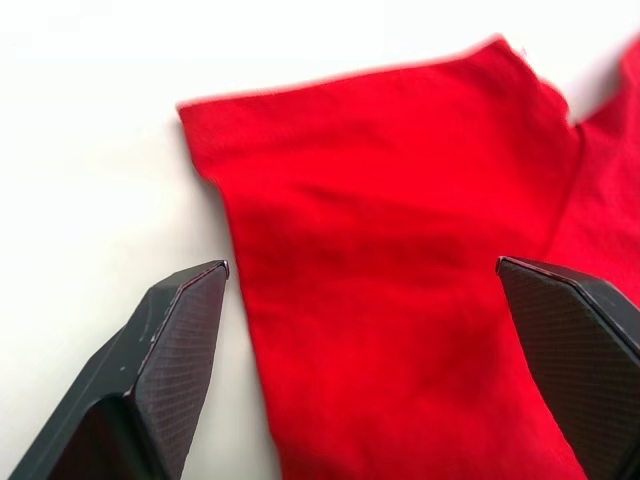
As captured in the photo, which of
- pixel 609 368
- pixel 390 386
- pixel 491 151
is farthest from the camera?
pixel 491 151

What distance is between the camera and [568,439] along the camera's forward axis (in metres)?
0.070

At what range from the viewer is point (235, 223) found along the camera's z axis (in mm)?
110

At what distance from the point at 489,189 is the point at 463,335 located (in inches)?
2.00

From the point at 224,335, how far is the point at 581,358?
0.257 ft

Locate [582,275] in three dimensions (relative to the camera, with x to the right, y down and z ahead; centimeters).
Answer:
(5.0, 0.7, 7.4)

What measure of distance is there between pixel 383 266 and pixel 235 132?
0.200ft

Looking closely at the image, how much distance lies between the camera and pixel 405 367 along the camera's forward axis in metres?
0.096

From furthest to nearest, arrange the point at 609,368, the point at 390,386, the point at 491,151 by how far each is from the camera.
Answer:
the point at 491,151
the point at 390,386
the point at 609,368

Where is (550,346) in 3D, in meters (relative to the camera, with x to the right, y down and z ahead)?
(0.045, 0.021, 0.076)

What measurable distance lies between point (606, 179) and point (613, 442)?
11.2 centimetres

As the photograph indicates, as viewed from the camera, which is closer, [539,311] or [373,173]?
[539,311]

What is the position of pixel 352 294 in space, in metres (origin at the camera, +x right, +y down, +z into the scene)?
(0.008, 0.014, 0.100)

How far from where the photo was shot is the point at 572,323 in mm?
70

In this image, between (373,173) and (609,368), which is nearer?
(609,368)

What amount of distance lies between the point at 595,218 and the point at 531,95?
0.055m

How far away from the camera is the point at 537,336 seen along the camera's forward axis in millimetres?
80

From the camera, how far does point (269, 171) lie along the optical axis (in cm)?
11.7

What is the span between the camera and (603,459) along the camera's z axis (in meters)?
0.062

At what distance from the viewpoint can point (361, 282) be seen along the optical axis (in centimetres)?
10.2

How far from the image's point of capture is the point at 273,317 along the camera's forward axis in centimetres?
10.2

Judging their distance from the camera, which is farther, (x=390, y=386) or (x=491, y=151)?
(x=491, y=151)
